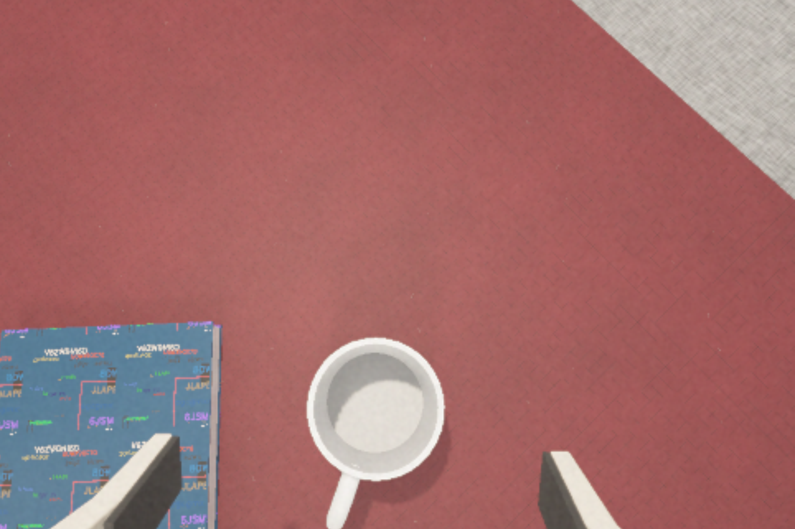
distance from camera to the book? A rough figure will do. 14 inches
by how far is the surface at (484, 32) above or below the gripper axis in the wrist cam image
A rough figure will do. 7 inches up
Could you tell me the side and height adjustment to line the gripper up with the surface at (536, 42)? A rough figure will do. 5 inches right; 7 inches up
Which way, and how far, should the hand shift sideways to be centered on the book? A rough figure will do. 7 inches left
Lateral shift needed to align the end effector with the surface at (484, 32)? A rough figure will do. 3 inches right
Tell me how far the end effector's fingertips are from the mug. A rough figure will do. 9 inches
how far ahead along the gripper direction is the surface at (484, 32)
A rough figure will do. 13 inches
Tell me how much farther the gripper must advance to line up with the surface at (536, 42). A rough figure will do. 13 inches
